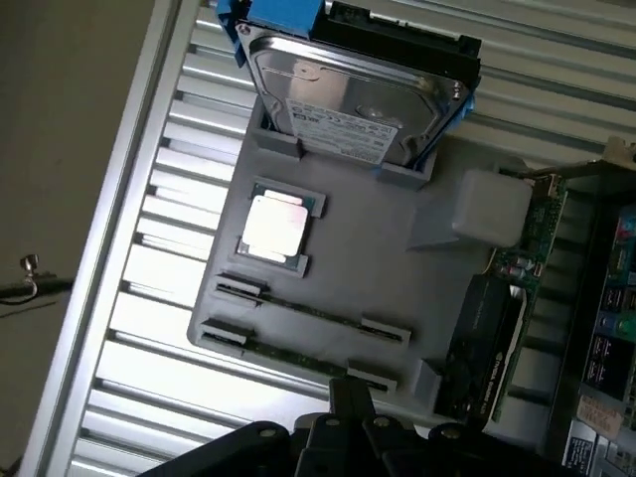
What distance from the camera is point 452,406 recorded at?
24.2cm

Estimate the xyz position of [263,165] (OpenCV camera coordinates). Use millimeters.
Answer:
(-41, -60, 304)

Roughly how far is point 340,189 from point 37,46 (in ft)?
4.985

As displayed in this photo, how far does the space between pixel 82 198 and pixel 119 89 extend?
37.3cm

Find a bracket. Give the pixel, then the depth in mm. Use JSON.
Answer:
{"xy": [402, 177], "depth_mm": 272}

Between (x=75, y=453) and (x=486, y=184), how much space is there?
353 millimetres

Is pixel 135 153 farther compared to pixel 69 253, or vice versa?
pixel 69 253

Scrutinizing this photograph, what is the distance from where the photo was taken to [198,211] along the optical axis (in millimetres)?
311

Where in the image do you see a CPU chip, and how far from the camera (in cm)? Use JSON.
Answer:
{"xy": [276, 228], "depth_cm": 28.7}

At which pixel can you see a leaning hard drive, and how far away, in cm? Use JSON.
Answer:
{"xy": [353, 100], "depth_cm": 18.6}

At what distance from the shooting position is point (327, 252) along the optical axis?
29.9 centimetres

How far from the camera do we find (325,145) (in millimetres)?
270

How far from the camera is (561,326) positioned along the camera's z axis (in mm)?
296

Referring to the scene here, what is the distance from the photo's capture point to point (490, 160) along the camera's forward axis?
306 mm

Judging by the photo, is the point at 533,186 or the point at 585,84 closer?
the point at 533,186

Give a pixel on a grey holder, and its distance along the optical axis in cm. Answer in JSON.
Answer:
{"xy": [379, 258], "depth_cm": 29.8}

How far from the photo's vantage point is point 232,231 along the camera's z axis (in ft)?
0.988

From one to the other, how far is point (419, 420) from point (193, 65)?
334mm

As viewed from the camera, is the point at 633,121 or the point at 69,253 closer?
the point at 633,121

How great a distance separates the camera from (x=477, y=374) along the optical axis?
0.228 meters

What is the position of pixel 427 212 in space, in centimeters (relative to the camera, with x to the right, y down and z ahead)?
(7.2, -2.0, 25.3)
